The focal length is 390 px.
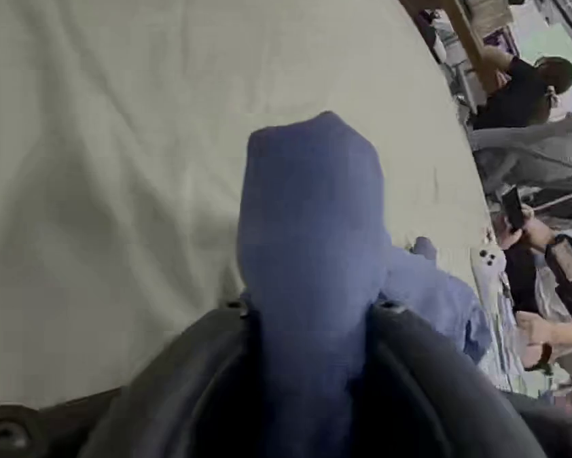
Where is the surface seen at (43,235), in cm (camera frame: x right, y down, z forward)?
(-8.7, 0.8, 12.5)

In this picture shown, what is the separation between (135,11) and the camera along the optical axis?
0.560ft

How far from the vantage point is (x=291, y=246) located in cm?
9.9

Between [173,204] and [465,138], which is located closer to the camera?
[173,204]

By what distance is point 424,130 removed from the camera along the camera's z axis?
2.115 ft

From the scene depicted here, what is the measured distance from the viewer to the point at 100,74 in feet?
0.50

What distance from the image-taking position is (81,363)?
5.04 inches

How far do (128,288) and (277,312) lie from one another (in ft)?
0.27

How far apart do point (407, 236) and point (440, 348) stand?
1.164 feet

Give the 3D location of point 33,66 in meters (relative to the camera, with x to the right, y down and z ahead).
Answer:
(-0.103, -0.057, 0.125)

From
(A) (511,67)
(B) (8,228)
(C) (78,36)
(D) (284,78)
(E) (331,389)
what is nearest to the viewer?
(E) (331,389)

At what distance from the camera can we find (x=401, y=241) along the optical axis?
1.307 feet

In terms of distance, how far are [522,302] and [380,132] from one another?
1.13 m

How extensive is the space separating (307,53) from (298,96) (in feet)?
0.22

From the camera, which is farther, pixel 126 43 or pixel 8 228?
pixel 126 43

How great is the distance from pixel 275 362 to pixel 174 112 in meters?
0.14

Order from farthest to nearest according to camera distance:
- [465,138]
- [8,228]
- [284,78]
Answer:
[465,138] > [284,78] > [8,228]

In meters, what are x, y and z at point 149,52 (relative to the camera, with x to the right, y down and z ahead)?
(-0.072, -0.087, 0.177)

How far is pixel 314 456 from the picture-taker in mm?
84

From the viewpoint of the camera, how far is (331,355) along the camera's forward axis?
9.1 cm

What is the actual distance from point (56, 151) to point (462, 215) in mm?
722

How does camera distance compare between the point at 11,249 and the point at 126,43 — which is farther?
the point at 126,43

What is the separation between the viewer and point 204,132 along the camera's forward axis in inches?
7.97
